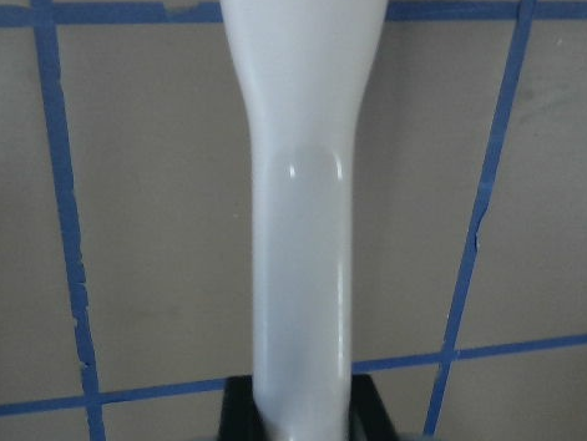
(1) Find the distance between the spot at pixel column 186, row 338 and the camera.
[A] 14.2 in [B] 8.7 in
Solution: [A] 14.2 in
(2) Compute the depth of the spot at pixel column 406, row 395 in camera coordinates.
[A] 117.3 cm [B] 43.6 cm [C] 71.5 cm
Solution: [B] 43.6 cm
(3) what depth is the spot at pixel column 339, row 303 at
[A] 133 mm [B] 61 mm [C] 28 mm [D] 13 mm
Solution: [A] 133 mm
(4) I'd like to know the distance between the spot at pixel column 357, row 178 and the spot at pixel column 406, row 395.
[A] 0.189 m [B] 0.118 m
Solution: [A] 0.189 m
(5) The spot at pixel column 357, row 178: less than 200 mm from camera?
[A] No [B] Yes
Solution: [A] No
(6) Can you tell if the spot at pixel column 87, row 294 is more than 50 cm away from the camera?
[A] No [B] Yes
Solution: [A] No
